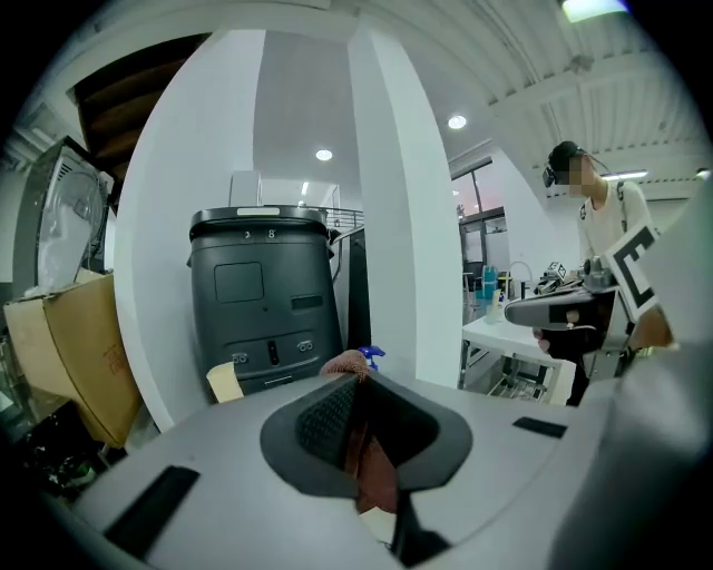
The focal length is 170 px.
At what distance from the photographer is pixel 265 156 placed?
3.710 metres

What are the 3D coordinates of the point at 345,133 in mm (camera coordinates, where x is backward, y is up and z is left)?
(-3570, 4111, 352)

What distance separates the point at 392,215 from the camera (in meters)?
0.423

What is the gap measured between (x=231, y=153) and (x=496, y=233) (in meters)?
6.074

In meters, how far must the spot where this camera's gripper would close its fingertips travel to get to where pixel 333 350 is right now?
0.594

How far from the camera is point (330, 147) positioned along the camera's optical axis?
3987mm

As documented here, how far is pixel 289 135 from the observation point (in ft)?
10.774

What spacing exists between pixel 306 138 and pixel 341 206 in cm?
233.7

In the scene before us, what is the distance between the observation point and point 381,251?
492 millimetres

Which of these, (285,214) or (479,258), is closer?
(285,214)

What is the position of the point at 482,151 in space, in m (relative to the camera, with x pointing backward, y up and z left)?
(-3.491, 3.982, -3.648)

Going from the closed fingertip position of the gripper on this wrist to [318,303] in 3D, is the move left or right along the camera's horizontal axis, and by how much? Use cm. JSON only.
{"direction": "left", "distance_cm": 16.0}

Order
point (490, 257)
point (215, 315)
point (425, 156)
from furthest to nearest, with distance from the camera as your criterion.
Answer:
1. point (490, 257)
2. point (215, 315)
3. point (425, 156)

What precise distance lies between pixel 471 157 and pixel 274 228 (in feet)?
20.190

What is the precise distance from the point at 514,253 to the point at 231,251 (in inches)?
220.45

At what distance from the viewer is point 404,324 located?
1.375 ft

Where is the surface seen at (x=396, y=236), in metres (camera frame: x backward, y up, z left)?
(-0.421, 0.130, -0.096)

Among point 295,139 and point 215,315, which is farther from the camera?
point 295,139

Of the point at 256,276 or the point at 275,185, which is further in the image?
the point at 275,185

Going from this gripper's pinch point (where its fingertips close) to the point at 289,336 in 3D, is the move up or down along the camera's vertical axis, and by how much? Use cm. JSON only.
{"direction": "down", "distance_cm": 12.1}

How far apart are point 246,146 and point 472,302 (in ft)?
15.928

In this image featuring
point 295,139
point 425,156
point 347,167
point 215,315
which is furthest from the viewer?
point 347,167

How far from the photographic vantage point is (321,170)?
4.787m

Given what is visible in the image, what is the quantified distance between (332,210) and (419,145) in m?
5.286

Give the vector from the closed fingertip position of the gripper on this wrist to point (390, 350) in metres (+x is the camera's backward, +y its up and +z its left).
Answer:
(-0.379, -0.140, -0.087)

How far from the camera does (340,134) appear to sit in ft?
11.747

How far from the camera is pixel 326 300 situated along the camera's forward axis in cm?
63.9
